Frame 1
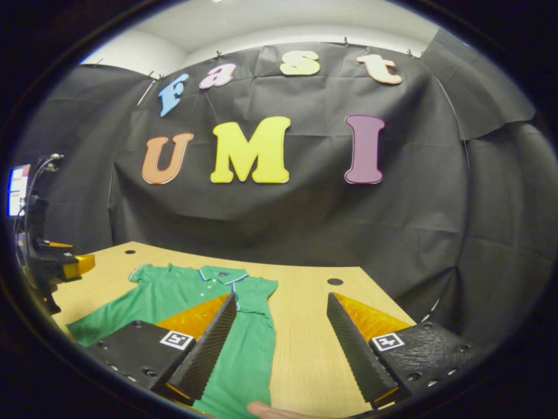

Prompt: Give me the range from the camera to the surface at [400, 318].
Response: Approximately 30.9 centimeters.

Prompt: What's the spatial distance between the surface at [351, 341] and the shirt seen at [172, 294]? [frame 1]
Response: Somewhere around 48.4 centimeters.

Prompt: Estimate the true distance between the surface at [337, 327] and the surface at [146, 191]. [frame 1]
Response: I'd say 101.1 centimeters.

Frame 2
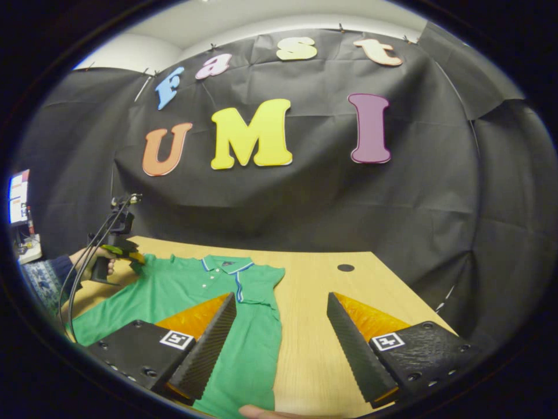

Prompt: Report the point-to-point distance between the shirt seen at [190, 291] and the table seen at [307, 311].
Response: They're about 27.8 centimeters apart.

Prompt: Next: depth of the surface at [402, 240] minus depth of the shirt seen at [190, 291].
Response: Around 18.5 centimeters, I think.

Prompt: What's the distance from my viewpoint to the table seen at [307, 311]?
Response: Its depth is about 33.0 centimeters.

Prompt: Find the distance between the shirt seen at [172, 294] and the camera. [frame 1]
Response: Approximately 38.7 centimeters.

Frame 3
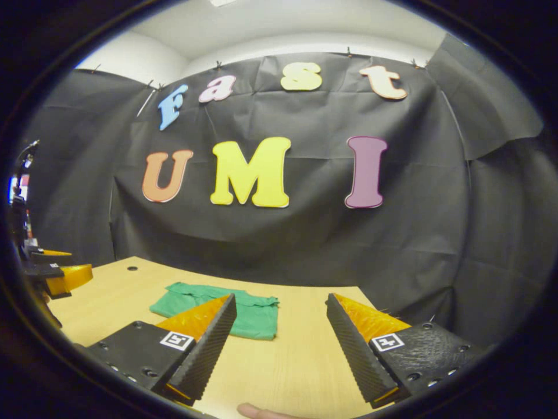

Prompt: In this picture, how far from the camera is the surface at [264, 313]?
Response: Its depth is about 46.9 centimeters.

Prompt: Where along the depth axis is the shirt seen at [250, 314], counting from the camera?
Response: Estimated at 45.7 centimeters.

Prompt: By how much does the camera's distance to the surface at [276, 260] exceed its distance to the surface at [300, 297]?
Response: Depth difference is 13.1 centimeters.

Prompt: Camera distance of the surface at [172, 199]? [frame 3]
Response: Roughly 77.6 centimeters from the viewpoint.

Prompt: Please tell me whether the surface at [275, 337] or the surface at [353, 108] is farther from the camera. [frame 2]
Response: The surface at [353, 108] is more distant.

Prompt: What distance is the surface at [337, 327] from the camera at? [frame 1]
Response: Approximately 10.4 centimeters.

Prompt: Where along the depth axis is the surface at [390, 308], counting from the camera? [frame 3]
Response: That's 54.4 centimeters.

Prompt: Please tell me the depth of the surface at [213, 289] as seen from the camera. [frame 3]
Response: Approximately 58.6 centimeters.

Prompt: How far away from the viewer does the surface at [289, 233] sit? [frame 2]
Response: The surface at [289, 233] sits about 69.3 centimeters away.

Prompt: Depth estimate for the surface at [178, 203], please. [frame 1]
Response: Close to 76.3 centimeters.

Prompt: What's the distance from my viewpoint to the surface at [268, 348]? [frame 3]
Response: Looks like 31.9 centimeters.

